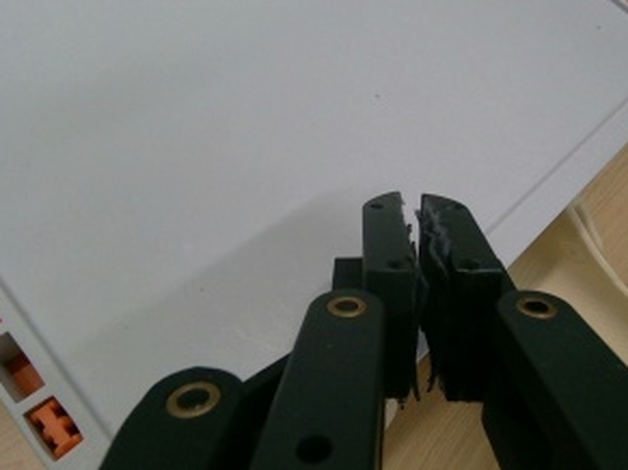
farther from camera: the surface at (458, 35) or the surface at (199, 132)? Reply in plain English.
Answer: The surface at (458, 35), by depth.
Work out how far the surface at (61, 320) is from the camera's viewpoint. Reply in plain English.
Answer: 95 mm from the camera.
Quick sanity check: the surface at (39, 419) more than 170 mm out from the camera?
Answer: No.
Is it more than 240 mm from the camera to the surface at (618, 24)?
Answer: No.
Say the depth of the surface at (59, 313). Reply in plain English.
Answer: It's roughly 95 mm from the lens.
How far apart, point to point, are the surface at (458, 35) and the surface at (618, 24)? Reply in plain English.
Answer: Estimated: 72 mm.
Find the depth of the surface at (238, 33). Reply in plain English.
Answer: Close to 140 mm.
